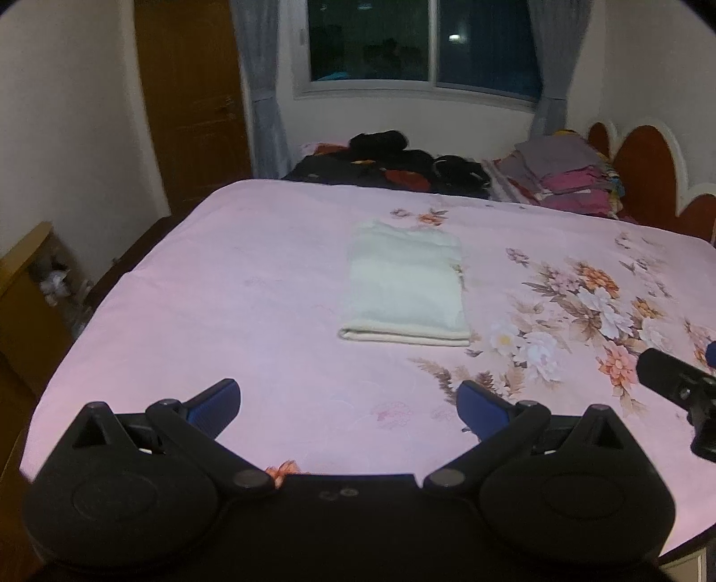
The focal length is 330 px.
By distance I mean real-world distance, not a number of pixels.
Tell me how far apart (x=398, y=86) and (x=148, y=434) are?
2.136m

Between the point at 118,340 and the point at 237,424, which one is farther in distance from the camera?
the point at 118,340

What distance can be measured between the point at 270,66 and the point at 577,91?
1915mm

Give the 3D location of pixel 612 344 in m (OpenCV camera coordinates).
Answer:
(0.418, 0.069, 0.407)

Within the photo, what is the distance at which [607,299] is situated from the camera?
0.485 meters

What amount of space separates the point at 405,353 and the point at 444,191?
1121 millimetres

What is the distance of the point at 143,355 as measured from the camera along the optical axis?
393 mm

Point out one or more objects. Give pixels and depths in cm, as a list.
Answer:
- cream folded garment (405,284): 50.1 cm
- pink floral bed (223,278): 52.3 cm

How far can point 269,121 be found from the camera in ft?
5.609

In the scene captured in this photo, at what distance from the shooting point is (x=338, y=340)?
0.428 meters

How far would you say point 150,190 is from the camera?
78.87 inches

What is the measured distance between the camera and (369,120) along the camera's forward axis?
1.825 metres

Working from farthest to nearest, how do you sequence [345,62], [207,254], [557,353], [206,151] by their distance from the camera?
[206,151]
[345,62]
[207,254]
[557,353]

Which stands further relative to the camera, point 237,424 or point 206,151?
point 206,151

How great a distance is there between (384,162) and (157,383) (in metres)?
1.373

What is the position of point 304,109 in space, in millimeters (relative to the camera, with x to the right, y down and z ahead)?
(-298, -1188, 1787)

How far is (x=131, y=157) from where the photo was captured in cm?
172.9

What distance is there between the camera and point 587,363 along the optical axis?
38.5 cm
